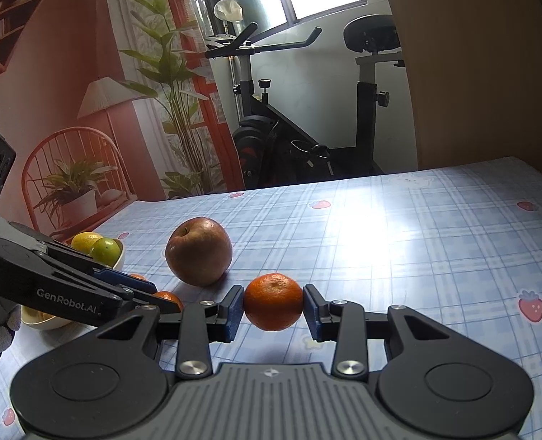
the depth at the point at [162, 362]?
17 cm
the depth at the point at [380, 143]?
112 cm
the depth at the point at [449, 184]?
31 cm
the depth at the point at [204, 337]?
7 cm
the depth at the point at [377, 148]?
114 cm
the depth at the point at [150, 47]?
85 cm
